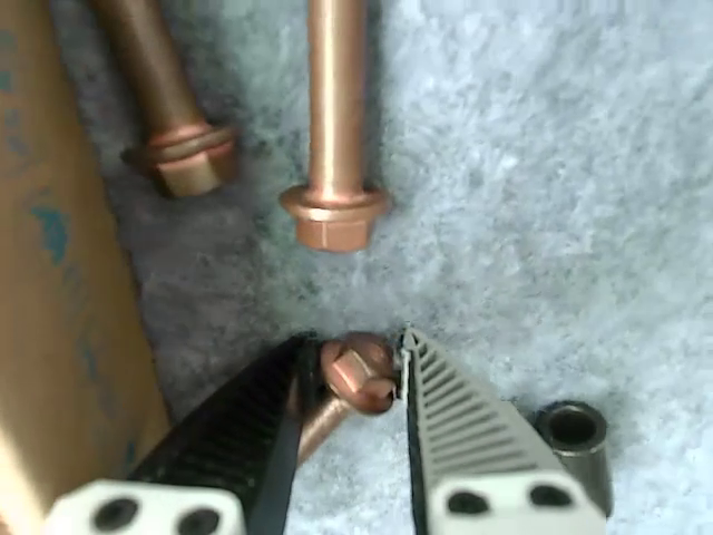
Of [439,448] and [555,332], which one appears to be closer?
[439,448]

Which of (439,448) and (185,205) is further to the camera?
(185,205)

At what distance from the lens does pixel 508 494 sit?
2.98 inches

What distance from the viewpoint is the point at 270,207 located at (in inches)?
4.44

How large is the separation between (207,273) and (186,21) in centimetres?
5.3

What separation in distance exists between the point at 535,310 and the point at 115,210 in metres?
0.10

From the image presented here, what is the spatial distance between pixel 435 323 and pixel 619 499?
99 mm

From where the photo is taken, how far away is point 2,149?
0.07m

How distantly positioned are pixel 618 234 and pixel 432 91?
0.196 ft

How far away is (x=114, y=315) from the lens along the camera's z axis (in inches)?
4.08

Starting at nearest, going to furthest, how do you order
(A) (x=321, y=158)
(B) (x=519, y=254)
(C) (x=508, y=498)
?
1. (C) (x=508, y=498)
2. (A) (x=321, y=158)
3. (B) (x=519, y=254)

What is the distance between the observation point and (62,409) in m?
0.08

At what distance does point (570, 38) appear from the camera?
0.337 feet

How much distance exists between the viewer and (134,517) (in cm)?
7.3

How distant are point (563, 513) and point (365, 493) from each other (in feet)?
0.29

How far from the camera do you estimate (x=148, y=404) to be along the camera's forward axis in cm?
11.7

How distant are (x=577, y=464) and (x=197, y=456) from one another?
0.10 metres

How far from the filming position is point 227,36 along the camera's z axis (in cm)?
9.7

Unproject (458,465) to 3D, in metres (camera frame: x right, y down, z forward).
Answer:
(0.017, 0.033, 0.084)

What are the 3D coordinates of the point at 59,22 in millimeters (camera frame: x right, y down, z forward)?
(-55, -45, 93)

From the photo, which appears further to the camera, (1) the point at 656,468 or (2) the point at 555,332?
(1) the point at 656,468

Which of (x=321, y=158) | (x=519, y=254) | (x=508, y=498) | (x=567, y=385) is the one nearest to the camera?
(x=508, y=498)

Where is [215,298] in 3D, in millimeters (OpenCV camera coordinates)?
(-34, 7, 121)
